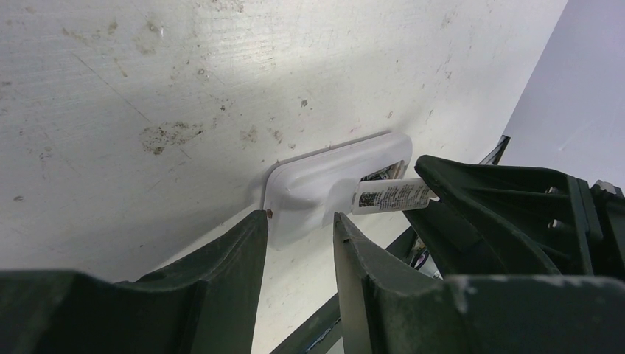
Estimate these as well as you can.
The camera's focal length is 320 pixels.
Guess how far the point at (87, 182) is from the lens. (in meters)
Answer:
The depth is 0.097m.
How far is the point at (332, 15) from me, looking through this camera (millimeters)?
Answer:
Around 139mm.
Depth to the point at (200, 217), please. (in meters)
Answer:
The camera is 0.138m from the point at (200, 217).
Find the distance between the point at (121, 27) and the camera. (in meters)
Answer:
It's about 0.084m away.
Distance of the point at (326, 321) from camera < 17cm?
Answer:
no
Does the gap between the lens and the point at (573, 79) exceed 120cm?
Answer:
no
